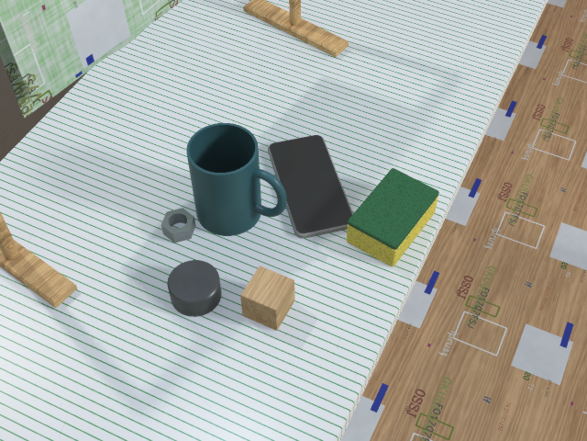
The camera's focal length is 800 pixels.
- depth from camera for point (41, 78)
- 29.5 inches
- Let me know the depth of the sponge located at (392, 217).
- 33.7 inches
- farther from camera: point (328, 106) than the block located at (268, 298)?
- yes
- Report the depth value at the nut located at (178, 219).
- 35.3 inches
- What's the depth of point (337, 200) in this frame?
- 35.8 inches
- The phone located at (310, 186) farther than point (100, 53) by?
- 5.0 inches
